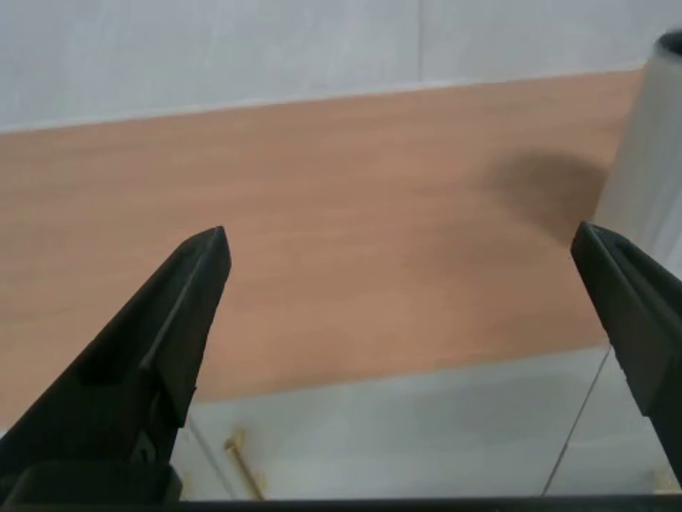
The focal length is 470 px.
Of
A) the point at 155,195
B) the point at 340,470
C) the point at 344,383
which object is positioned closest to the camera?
the point at 344,383

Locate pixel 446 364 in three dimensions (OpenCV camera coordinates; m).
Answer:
(0.088, 0.091, 0.380)

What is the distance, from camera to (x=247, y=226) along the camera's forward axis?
21.53 inches

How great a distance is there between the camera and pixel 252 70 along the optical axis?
2.586 feet

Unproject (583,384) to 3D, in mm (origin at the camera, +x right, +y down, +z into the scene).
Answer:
(232, 123, 425)

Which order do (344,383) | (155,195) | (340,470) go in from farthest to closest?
(155,195)
(340,470)
(344,383)

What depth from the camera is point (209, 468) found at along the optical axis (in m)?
0.445

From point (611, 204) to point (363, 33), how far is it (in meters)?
0.525

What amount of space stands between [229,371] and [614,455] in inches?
20.68

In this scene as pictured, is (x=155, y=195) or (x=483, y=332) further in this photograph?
(x=155, y=195)

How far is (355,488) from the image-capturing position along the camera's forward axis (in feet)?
1.766

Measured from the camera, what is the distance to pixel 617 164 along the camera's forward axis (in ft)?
1.281

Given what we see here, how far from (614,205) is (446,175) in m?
0.233

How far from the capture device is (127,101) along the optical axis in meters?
0.805

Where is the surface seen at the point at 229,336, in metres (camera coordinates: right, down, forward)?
(-0.101, 0.073, 0.424)

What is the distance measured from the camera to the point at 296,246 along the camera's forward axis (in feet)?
1.681

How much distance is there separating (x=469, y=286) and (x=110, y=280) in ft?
1.220

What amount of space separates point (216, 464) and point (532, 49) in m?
0.812

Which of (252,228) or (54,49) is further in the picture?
(54,49)

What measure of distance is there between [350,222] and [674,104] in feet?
1.071

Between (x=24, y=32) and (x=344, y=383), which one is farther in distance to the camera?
(x=24, y=32)

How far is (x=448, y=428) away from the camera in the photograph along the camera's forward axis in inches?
17.92

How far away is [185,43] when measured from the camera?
749 millimetres
